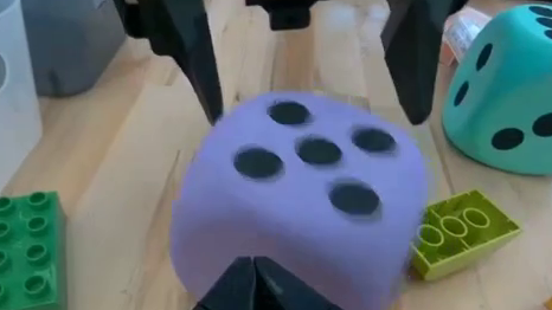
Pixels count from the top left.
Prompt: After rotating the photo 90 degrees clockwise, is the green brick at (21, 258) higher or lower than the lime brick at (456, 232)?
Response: higher

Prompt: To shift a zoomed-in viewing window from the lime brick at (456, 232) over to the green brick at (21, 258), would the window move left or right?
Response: left

